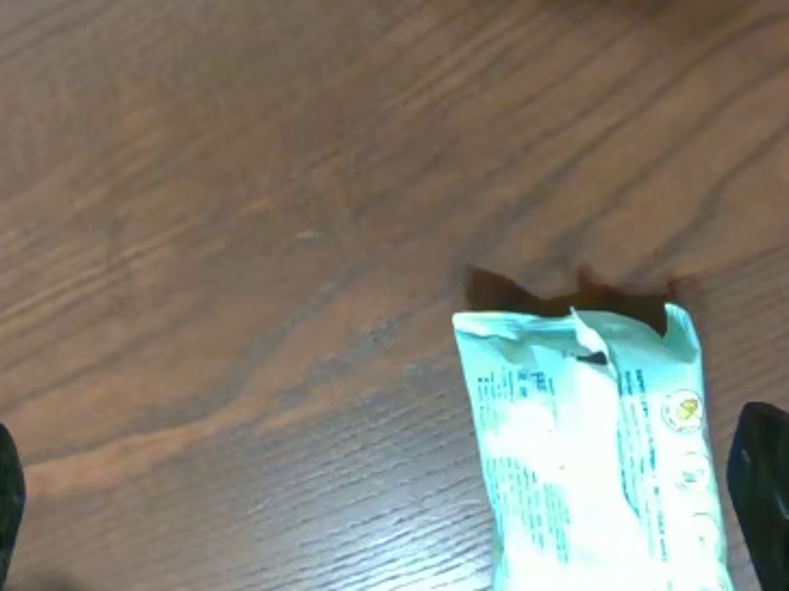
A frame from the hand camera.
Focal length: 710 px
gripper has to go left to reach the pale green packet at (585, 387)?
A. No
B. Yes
A. No
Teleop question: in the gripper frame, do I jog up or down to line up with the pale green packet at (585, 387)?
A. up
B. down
B. down
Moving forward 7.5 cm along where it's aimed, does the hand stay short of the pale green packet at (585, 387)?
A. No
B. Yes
B. Yes
